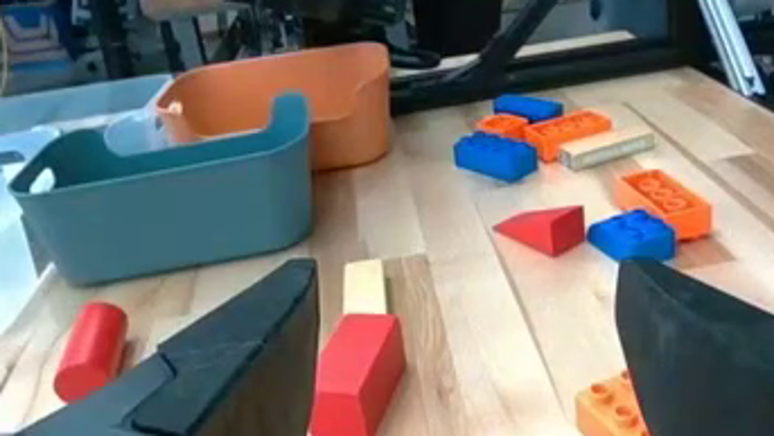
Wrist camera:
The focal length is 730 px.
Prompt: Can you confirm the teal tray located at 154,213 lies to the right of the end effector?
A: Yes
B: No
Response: B

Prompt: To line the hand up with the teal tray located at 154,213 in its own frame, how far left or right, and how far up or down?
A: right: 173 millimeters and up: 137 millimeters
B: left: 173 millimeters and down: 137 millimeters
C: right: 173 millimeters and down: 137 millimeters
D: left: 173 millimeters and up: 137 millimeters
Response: B

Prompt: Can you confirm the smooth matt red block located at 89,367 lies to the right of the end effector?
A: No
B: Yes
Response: A

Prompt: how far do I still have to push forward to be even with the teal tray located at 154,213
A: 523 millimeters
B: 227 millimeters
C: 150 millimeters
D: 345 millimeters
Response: D

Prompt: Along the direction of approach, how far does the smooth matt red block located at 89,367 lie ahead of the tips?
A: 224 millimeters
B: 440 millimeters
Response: A

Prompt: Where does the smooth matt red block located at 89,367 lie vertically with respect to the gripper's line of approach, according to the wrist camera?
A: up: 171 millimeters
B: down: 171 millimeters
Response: B

